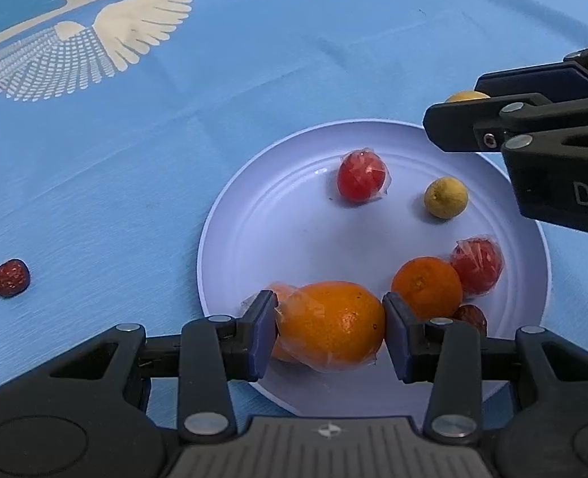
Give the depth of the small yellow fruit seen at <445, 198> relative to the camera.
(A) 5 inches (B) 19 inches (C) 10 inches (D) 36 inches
C

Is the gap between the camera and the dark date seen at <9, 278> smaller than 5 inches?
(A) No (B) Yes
A

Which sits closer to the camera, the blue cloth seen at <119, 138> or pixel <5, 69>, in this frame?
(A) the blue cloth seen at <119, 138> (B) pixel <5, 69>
A

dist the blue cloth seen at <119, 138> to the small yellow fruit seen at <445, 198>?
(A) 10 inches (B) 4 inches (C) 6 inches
A

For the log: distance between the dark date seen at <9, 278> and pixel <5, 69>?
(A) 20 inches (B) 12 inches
B

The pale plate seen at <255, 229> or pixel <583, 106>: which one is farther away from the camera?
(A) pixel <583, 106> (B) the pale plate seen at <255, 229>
B

